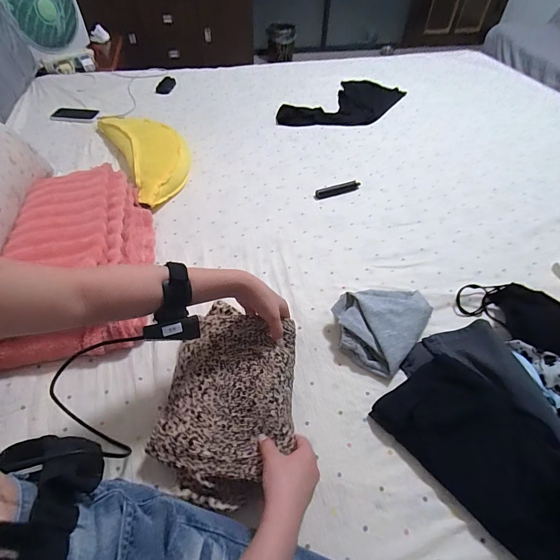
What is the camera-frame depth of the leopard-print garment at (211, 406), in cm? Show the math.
Edges: (220, 301), (220, 512)
Actual size across the line of sight: about 32.1 cm
Size in the image = 512 - 301 = 211 px
Focal length: about 340 px
Depth = focal length * actual size / size in the image = 340 * 32.1 / 211 = 51.7 cm
